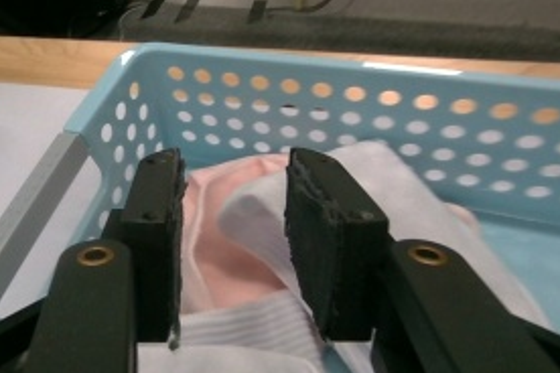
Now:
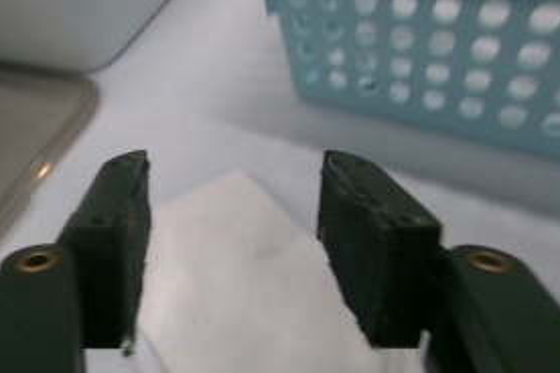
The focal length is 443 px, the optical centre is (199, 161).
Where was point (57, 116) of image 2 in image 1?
out of view
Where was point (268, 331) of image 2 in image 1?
out of view
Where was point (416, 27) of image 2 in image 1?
out of view
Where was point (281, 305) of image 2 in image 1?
out of view
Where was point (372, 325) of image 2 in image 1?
on the gripper
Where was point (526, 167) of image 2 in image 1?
out of view
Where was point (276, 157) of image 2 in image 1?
out of view
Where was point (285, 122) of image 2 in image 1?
out of view
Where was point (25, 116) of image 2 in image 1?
out of view
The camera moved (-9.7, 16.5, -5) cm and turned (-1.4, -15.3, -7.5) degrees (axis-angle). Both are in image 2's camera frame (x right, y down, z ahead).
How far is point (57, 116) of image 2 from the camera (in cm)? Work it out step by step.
Match in image 1: out of view, so can't triangulate
Depth ≈ 29.9 cm
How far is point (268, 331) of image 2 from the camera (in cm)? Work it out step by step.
Match in image 1: out of view, so can't triangulate
Depth ≈ 17.2 cm
